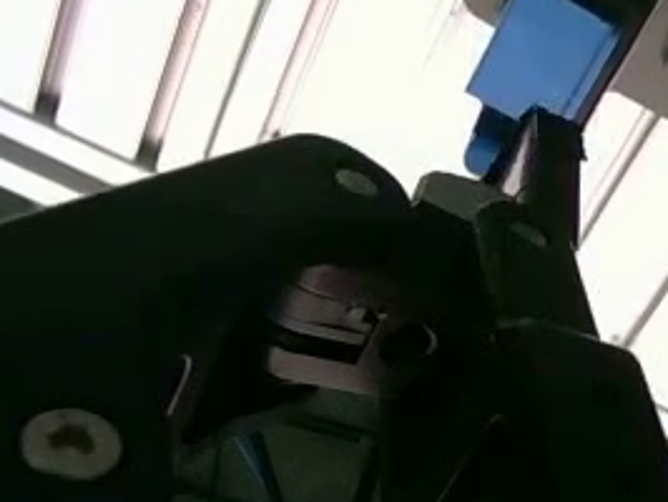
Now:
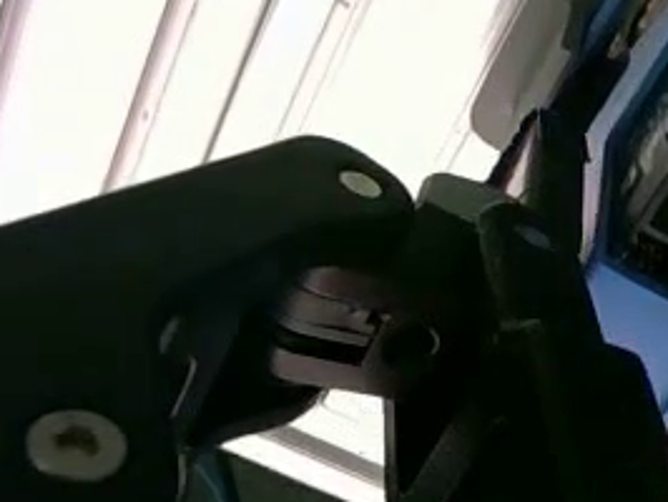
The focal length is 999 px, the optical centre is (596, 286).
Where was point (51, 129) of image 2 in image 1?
[122, 18]
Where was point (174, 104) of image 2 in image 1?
out of view
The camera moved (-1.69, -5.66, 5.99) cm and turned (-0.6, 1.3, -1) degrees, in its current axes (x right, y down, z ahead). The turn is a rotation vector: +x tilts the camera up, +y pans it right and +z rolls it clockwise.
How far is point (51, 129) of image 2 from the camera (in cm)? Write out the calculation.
In image 1: (122, 18)
Lens distortion: small
Corrected for the turn = (122, 18) rotated by (0.6, -1.3, 1) degrees = (97, -5)
Disparity in y = -5 - 129 = -134 px
Pixels from centre = -5 - 286 = -291 px
Depth = (focal length * move down - pixels from centre * move ahead) / disparity = (999 * (-5.66) - (-291) * 5.99) / (-134) = (-5654.34 - (-1743.09)) / (-134) = -3911.25 / (-134) = 29.2 cm
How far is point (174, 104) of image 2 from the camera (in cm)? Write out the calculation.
In image 1: out of view, so can't triangulate
Depth ~ 28.4 cm
